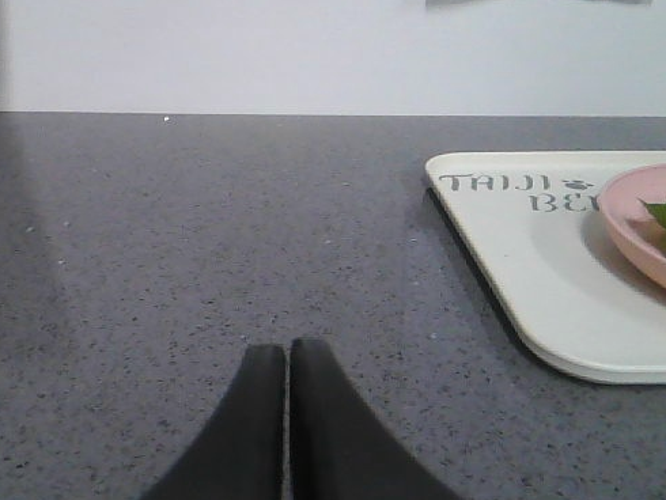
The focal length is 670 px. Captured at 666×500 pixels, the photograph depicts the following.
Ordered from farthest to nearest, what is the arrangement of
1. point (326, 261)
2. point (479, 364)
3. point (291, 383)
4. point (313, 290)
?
point (326, 261) > point (313, 290) > point (479, 364) > point (291, 383)

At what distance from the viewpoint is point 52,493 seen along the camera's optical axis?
0.756 ft

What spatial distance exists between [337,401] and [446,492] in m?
0.022

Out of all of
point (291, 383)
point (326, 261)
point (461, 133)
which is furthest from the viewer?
point (461, 133)

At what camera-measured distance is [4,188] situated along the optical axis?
0.470 meters

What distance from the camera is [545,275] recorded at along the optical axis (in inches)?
15.05

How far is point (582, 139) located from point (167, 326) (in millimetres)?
451

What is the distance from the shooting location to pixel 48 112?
0.645 m

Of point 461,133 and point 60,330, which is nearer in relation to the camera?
point 60,330

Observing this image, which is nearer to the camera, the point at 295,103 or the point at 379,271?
the point at 379,271

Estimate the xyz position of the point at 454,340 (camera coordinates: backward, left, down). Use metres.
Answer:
(-0.329, -0.057, 0.043)

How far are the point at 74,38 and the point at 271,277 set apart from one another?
0.390 meters

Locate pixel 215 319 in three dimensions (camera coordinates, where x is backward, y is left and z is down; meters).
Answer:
(-0.332, 0.058, 0.035)

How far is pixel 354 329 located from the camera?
1.087 ft

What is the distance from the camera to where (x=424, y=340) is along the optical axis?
326 millimetres

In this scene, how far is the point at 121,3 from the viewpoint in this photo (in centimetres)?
60.8

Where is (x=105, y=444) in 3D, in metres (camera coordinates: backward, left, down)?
(-0.252, 0.086, 0.073)

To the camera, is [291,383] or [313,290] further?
[313,290]

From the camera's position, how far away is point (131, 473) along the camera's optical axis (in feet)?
0.790

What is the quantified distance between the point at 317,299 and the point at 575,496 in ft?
0.502

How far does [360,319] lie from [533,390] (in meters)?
0.086

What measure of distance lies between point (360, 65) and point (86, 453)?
19.47 inches

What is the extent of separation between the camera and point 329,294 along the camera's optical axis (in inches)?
14.16
